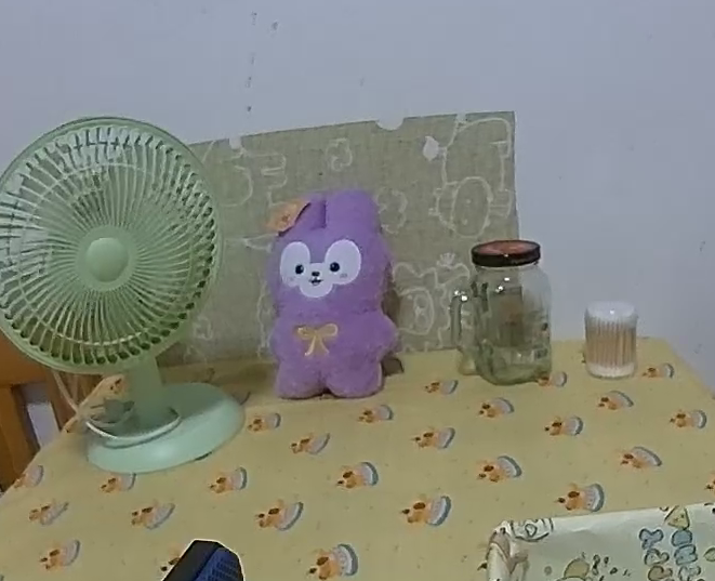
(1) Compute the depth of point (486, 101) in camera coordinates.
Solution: 72.2 centimetres.
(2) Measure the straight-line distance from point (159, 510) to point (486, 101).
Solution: 53.9 centimetres.
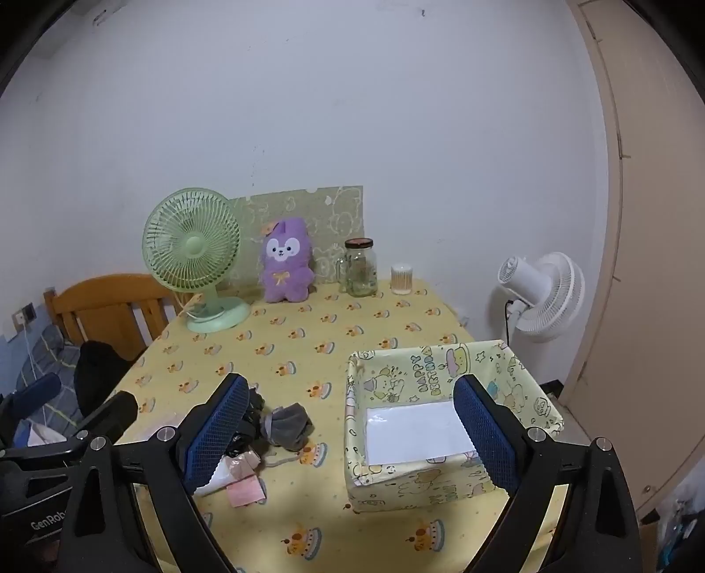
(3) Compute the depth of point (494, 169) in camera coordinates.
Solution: 68.7 centimetres.
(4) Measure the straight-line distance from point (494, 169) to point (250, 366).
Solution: 85.0 centimetres.
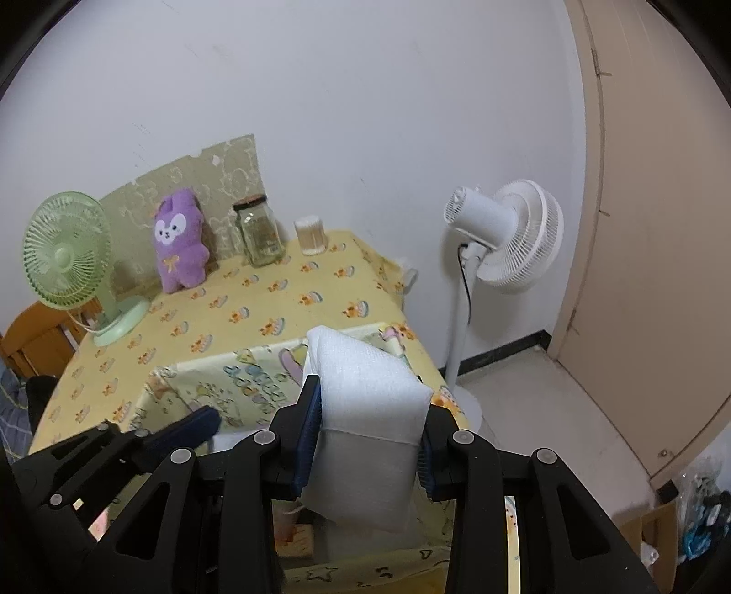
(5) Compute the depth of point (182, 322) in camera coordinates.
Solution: 42.0 centimetres.
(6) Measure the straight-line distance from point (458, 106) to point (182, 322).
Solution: 79.5 centimetres.
